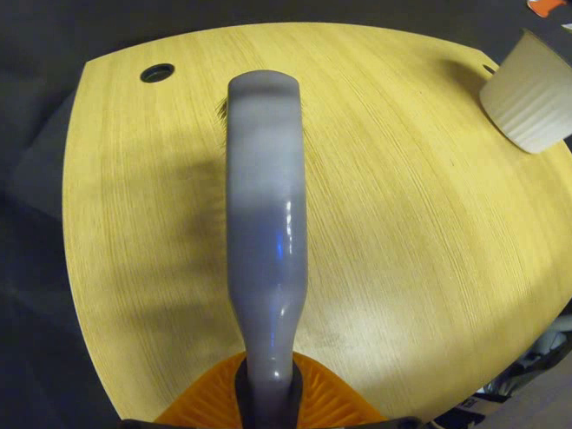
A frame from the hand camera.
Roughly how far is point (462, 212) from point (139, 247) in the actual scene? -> ~33.2 centimetres.
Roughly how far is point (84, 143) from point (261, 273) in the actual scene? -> ~30.1 centimetres.
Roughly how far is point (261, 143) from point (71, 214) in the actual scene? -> ~23.9 centimetres.
